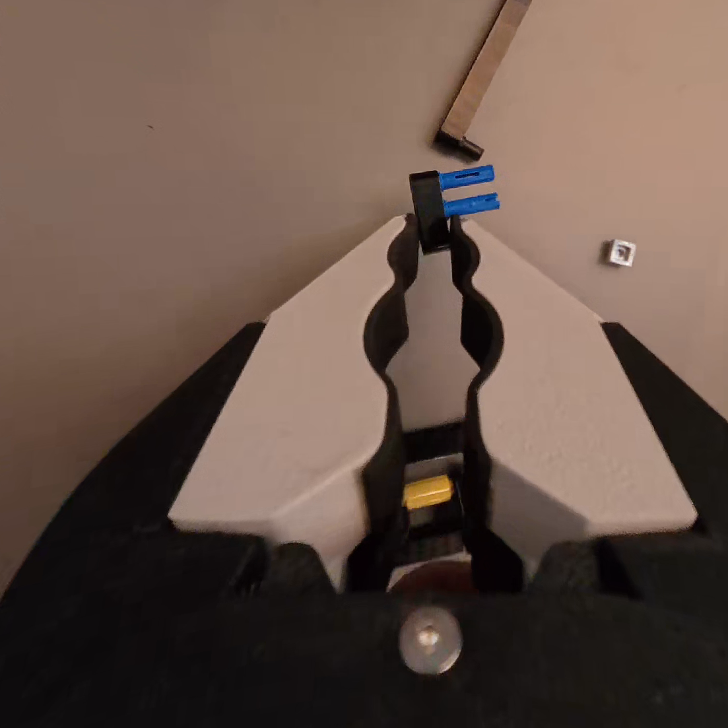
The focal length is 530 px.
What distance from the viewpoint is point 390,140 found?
6.48 inches

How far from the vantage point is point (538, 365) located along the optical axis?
8.4cm

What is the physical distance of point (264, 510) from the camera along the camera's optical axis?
0.232ft

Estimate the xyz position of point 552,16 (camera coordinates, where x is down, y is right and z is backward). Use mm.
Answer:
(-119, 64, -157)

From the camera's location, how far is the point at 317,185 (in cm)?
16.7

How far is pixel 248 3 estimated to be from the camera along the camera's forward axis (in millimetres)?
157

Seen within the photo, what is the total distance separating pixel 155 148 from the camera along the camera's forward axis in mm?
165

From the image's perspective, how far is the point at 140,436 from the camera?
81 millimetres

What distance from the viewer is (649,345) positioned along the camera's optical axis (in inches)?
6.96

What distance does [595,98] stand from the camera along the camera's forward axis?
0.530 ft

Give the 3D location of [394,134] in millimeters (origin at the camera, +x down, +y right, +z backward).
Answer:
(-77, 10, -164)

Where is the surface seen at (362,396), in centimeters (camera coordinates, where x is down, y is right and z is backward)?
(0.4, 0.0, -8.3)
